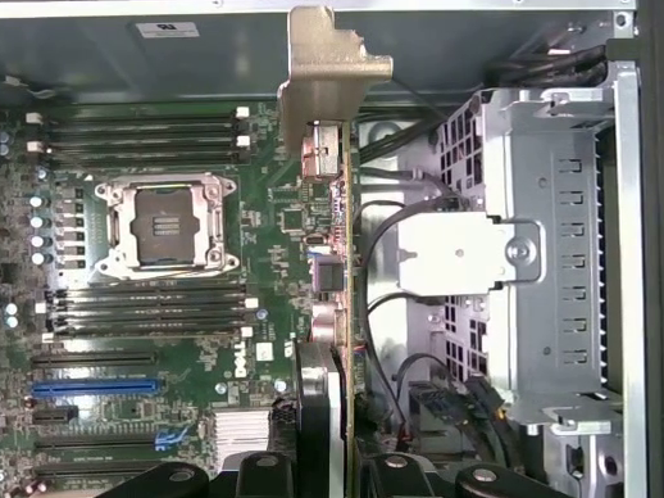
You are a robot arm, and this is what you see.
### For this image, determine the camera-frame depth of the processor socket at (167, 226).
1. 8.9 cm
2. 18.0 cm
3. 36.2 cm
3

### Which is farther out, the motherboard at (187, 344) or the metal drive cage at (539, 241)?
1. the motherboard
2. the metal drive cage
1

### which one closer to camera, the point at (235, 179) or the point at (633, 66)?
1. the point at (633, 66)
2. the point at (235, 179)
1

